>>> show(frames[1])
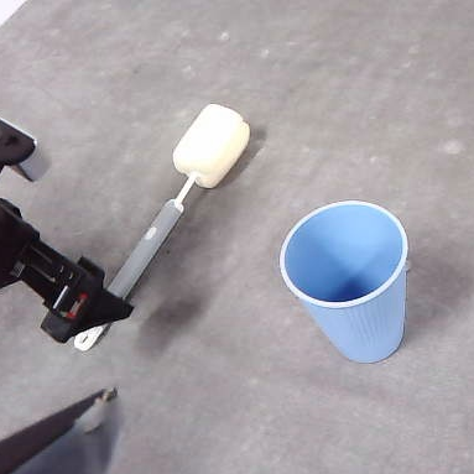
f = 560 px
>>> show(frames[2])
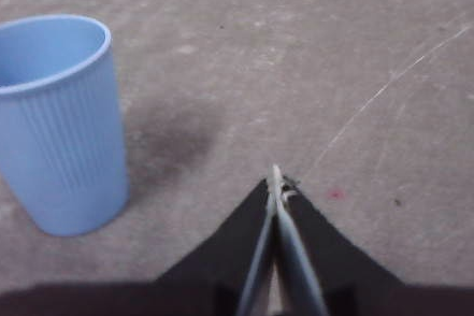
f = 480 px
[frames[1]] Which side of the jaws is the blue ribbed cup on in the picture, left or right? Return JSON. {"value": "right"}
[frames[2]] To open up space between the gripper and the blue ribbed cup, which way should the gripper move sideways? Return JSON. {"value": "right"}
